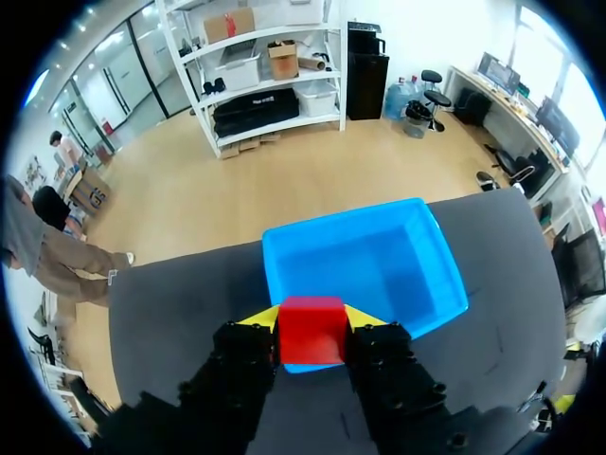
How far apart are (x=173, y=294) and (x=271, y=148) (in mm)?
1466

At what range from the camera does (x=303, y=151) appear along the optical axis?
1463mm

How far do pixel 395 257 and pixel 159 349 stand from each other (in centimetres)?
42.5

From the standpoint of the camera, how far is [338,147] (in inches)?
57.87

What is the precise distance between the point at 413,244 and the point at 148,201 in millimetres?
1997

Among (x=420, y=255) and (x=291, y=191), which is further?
(x=291, y=191)

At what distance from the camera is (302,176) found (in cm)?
133.8

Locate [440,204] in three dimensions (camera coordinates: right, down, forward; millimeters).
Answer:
(252, -54, 330)

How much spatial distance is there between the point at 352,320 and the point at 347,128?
5.949 ft

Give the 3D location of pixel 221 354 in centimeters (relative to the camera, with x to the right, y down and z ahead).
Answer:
(-3.8, 5.1, 6.5)

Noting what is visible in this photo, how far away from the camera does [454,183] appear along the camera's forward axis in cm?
129.1

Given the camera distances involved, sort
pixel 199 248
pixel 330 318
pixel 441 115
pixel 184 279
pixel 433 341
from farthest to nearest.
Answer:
pixel 441 115 → pixel 199 248 → pixel 184 279 → pixel 433 341 → pixel 330 318

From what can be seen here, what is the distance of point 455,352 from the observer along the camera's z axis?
0.205 m

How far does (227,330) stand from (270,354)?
24mm

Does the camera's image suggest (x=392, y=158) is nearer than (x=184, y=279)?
No

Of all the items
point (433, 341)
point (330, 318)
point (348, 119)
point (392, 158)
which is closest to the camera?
point (330, 318)

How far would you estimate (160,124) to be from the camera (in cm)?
207.6

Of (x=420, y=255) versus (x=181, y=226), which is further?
(x=181, y=226)

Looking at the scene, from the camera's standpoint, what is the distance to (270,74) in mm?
1075

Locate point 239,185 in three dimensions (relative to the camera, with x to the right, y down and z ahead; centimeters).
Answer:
(-52.4, -33.4, 134.0)

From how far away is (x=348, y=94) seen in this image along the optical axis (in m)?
1.454

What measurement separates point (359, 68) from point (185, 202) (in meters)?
1.738

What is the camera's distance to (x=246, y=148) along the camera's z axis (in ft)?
4.901
